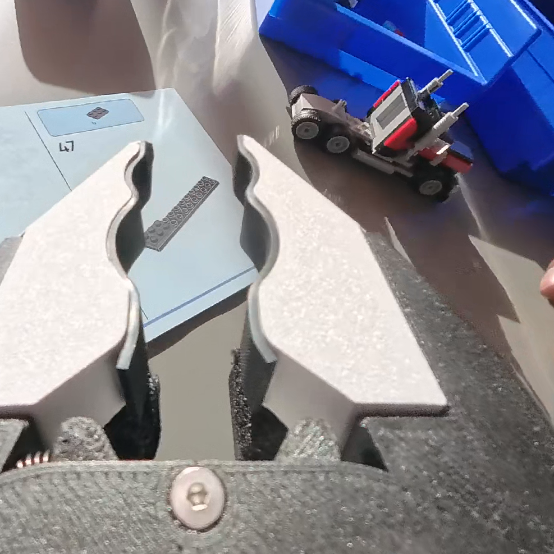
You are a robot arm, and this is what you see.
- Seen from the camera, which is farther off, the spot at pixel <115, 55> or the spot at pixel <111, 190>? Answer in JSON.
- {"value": "spot at pixel <115, 55>"}
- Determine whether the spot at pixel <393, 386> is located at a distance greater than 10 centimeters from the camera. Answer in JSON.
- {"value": false}
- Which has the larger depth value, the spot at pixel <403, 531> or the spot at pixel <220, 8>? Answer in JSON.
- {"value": "spot at pixel <220, 8>"}
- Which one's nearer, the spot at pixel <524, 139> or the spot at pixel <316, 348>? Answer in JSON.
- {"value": "spot at pixel <316, 348>"}
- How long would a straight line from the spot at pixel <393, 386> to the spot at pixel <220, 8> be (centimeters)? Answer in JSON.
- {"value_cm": 35.7}
